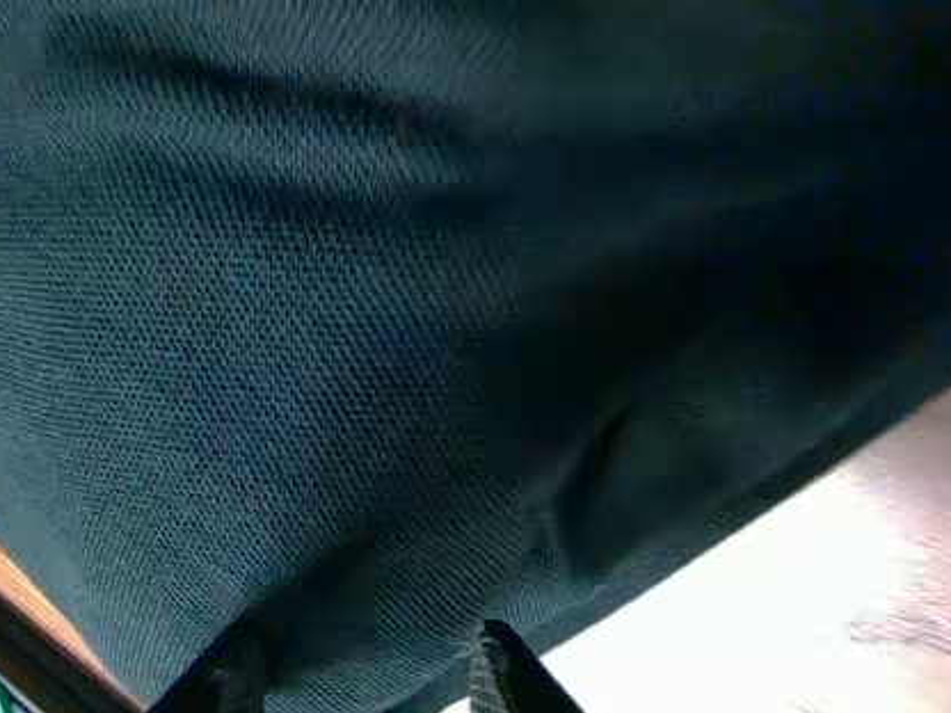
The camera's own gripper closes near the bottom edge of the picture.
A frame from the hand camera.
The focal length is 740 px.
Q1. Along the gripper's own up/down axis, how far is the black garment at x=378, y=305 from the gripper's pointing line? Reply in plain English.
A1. The gripper-frame vertical offset from the gripper line to the black garment at x=378, y=305 comes out to 4.8 centimetres up.

